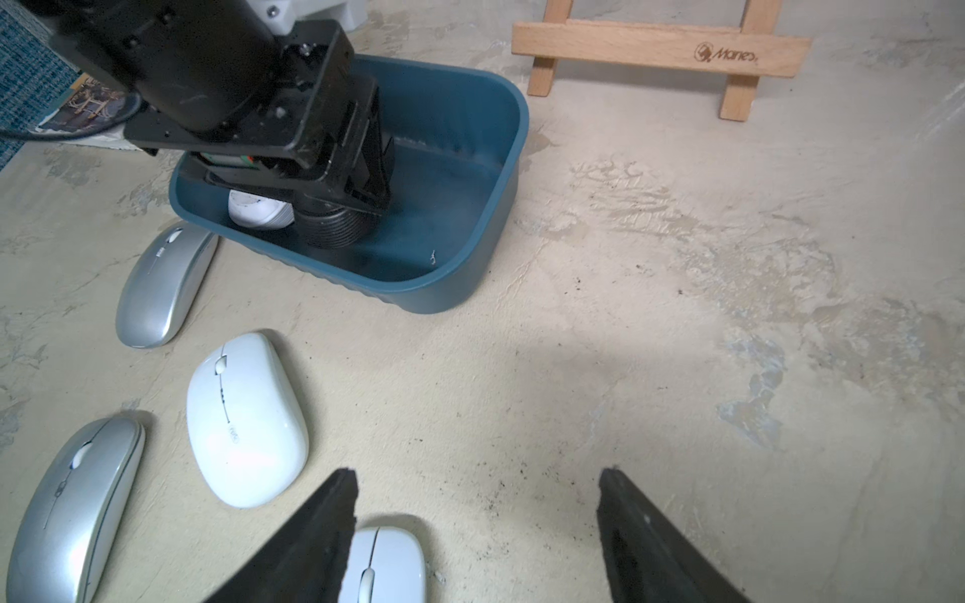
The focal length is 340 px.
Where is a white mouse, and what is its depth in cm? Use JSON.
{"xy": [246, 421], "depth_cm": 20.5}
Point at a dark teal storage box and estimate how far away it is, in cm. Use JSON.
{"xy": [454, 111], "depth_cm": 26.3}
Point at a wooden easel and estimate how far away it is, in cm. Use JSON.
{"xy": [745, 53], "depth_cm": 22.1}
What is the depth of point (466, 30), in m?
0.371
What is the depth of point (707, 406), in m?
0.194
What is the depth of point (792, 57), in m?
0.213
